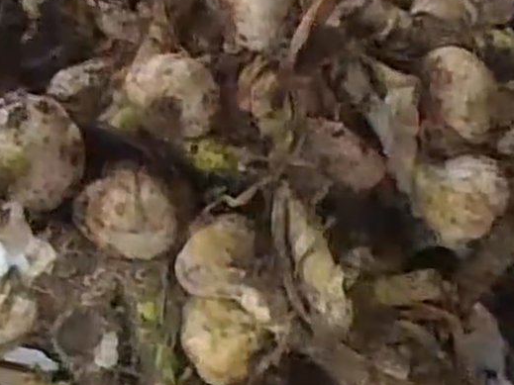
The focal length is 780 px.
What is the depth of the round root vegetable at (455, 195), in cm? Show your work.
Endpoints: (413, 201), (509, 201)
Physical size ≈ 5.0 cm
Size in the image = 509 - 413 = 96 px
Distance = focal length · physical size / size in the image = 780 · 5.0 / 96 = 40.6 cm
